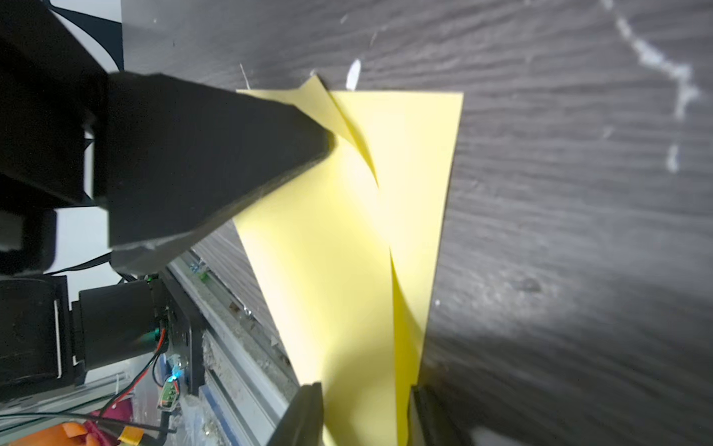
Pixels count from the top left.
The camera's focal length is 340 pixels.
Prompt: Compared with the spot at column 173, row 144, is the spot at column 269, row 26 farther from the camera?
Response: Yes.

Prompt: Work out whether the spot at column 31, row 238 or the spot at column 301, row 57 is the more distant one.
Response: The spot at column 301, row 57.

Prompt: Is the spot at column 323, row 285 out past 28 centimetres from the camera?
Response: No.

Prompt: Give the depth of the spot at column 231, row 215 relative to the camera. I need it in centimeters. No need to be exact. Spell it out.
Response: Twelve centimetres.

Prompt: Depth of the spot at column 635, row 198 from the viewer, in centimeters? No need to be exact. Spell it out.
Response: Five centimetres.

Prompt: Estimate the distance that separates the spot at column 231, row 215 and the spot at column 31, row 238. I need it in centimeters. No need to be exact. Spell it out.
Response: Five centimetres.

